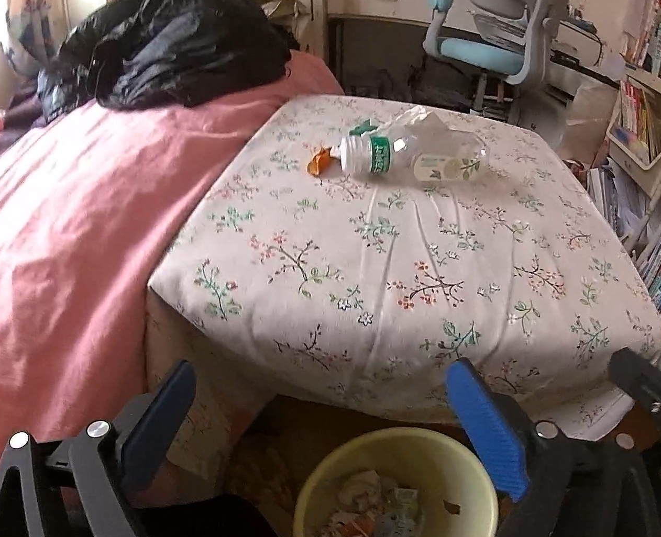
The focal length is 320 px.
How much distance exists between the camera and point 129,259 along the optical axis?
0.766 feet

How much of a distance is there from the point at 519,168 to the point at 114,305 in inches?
19.90

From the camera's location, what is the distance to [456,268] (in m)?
0.25

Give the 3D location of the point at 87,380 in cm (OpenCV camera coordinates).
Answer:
(-16.1, 7.4, 16.0)

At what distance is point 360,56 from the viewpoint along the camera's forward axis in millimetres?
1490

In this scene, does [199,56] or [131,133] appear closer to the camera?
[131,133]

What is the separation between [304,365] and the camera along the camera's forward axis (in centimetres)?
23.4

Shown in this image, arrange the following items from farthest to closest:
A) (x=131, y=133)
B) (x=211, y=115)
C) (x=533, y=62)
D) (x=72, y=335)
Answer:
(x=533, y=62)
(x=211, y=115)
(x=131, y=133)
(x=72, y=335)

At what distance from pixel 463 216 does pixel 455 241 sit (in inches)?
1.75

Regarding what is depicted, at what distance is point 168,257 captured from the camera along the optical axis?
24.3 centimetres

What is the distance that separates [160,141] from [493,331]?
39.1 cm

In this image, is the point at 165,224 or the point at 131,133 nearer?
the point at 165,224

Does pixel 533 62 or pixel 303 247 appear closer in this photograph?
pixel 303 247

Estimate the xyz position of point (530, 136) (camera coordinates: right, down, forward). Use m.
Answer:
(0.383, -0.253, 0.493)

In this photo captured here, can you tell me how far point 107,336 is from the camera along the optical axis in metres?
0.18

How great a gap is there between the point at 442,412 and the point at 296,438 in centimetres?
29.4

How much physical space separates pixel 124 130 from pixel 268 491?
1.867 ft

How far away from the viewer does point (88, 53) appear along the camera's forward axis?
0.52m

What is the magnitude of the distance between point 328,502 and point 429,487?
0.16m

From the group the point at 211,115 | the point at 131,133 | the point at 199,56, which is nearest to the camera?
the point at 131,133

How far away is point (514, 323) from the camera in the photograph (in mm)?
208

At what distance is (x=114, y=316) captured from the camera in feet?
0.64

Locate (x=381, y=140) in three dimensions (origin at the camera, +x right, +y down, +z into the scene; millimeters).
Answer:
(53, -133, 313)
